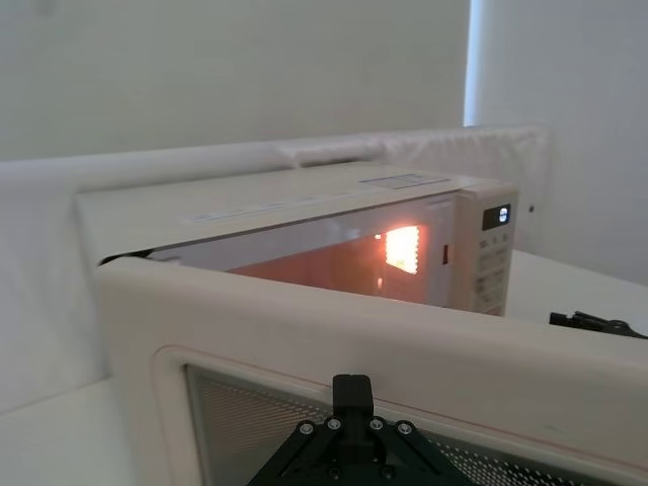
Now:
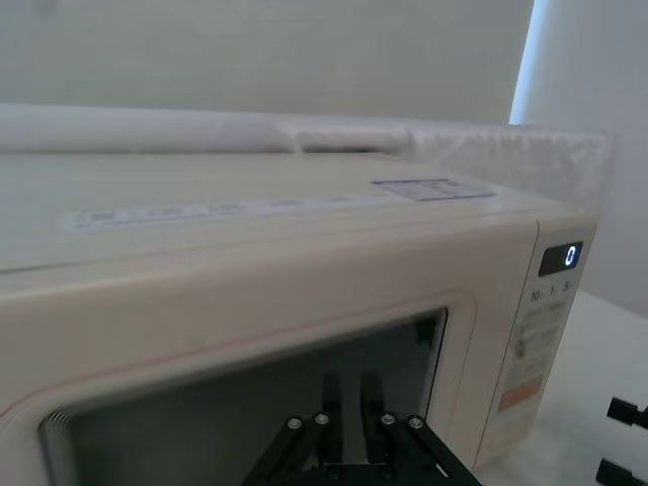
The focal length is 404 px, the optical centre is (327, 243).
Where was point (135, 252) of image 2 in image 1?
[238, 229]
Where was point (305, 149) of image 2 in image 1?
[302, 165]
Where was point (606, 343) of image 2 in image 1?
[560, 292]
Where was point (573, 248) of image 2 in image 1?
[504, 209]
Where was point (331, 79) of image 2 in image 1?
[313, 107]
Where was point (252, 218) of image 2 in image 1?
[292, 208]
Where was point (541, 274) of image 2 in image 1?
[484, 229]
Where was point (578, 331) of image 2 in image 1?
[538, 286]
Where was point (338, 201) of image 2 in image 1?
[341, 194]
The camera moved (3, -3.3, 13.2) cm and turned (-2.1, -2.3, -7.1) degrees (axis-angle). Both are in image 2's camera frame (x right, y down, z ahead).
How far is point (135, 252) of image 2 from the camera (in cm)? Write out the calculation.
Match in image 1: (238, 229)
Lens distortion: small
Without the rotation = (238, 229) rotated by (2.1, 2.3, 7.1) degrees = (258, 205)
Disparity in x = 258 - 135 = 123 px
Pixels from centre = 258 - 327 = -69 px
Depth = (focal length * move right - pixels from centre * move ahead) / disparity = (404 * 3 - (-69) * 13.2) / 123 = (1212 - (-910.8)) / 123 = 2122.8 / 123 = 17.3 cm
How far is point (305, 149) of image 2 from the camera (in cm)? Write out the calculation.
Match in image 1: (302, 165)
Lens distortion: small
Without the rotation = (302, 165) rotated by (2.1, 2.3, 7.1) degrees = (329, 148)
Disparity in x = 329 - 305 = 24 px
Pixels from centre = 329 - 327 = 2 px
Depth = (focal length * move right - pixels from centre * move ahead) / disparity = (404 * 3 - 2 * 13.2) / 24 = (1212 - 26.4) / 24 = 1185.6 / 24 = 49.4 cm
